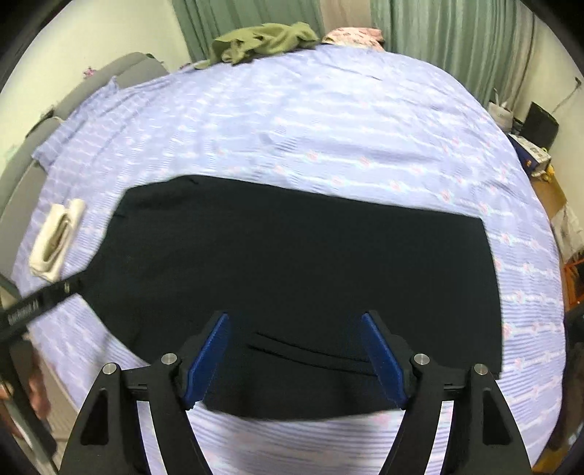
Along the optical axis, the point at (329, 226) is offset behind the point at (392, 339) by 19.1 cm.
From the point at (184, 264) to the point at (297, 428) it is 23.1 cm.
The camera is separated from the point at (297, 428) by 17.5 cm.
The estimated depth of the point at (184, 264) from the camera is 26.1 cm.
